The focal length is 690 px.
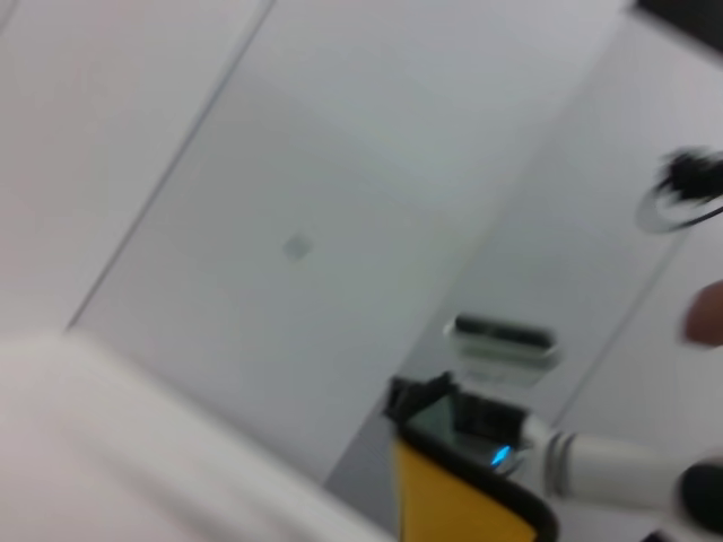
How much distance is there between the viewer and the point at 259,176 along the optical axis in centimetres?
85.0

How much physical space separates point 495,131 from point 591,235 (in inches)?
7.79

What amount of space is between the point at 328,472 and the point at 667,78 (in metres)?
0.68

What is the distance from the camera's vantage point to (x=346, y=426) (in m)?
0.87

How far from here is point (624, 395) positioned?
96.2 centimetres

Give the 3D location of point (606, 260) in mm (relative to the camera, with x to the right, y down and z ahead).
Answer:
(339, -19, 931)

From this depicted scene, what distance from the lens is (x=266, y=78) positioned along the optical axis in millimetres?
847

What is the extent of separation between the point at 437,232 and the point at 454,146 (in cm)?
11.0

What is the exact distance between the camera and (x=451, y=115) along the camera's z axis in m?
0.87

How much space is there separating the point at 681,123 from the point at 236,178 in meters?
0.59

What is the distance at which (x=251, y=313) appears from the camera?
0.86 meters

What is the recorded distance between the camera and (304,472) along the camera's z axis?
0.87m

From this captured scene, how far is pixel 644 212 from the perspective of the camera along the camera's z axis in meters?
0.94

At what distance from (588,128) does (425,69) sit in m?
0.23

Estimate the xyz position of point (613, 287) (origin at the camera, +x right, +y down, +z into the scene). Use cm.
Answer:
(35.1, 1.8, 93.5)

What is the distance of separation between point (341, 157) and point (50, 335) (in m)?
0.40

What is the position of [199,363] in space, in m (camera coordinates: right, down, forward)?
(-0.192, 0.111, 0.857)

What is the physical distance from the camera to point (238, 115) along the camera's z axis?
0.85 m
